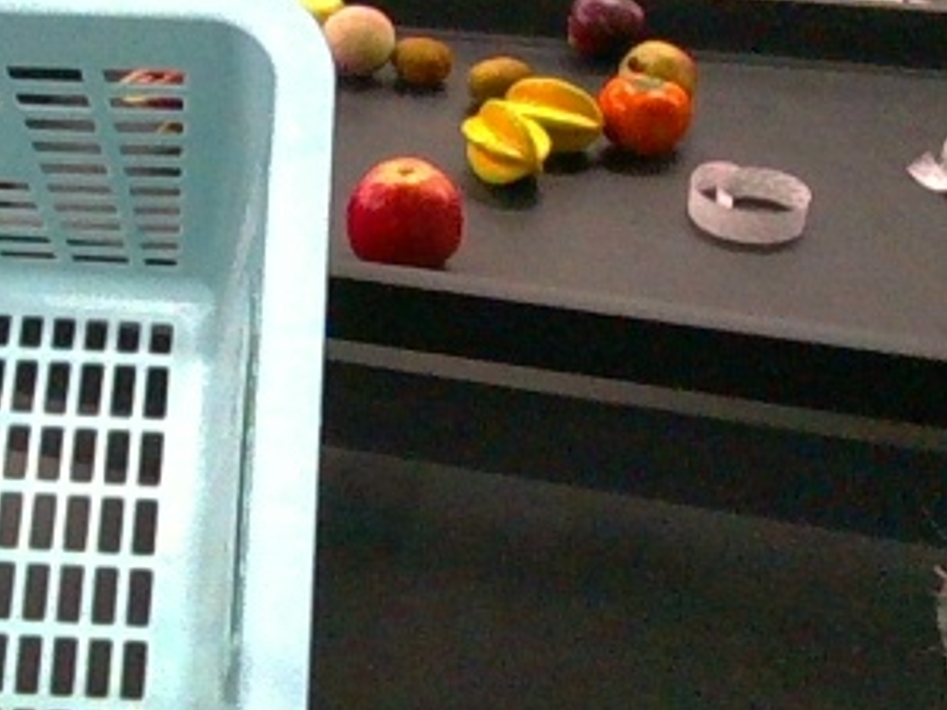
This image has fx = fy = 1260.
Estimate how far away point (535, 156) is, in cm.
113.8
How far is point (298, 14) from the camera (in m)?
0.327
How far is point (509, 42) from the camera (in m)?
1.471
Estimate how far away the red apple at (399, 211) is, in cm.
99.5
